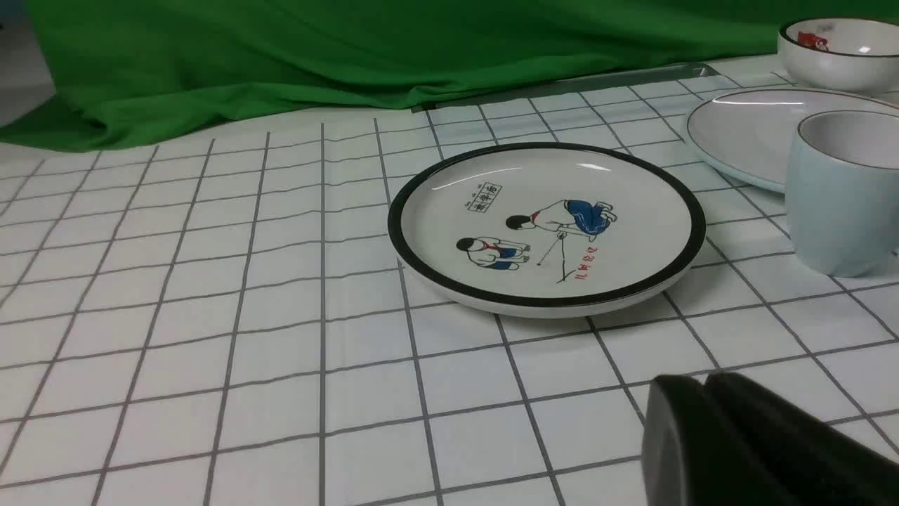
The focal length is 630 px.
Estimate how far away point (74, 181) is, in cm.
49.6
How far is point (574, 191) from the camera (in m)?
0.432
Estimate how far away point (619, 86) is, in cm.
58.9
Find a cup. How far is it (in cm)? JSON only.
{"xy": [850, 232], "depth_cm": 32.7}
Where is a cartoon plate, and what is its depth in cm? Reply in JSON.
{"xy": [544, 229], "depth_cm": 39.8}
